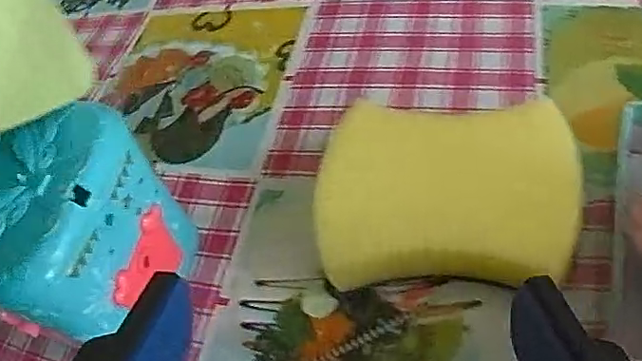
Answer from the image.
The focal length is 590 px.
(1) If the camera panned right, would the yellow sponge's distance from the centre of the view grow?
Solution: no
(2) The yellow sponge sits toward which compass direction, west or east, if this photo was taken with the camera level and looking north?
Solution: east
